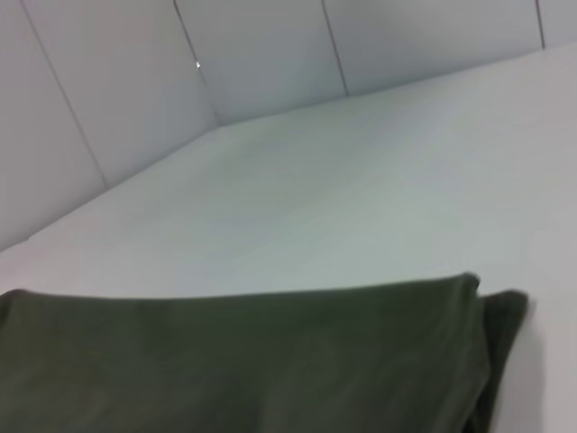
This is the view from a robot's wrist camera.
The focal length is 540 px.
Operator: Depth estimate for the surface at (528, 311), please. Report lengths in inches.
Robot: 13.4
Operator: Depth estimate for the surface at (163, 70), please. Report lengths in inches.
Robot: 48.4
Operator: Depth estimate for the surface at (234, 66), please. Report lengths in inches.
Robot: 49.7
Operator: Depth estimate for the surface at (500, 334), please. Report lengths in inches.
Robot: 12.8
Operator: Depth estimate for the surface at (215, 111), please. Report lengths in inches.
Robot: 53.1
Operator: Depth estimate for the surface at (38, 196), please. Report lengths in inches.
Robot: 39.1
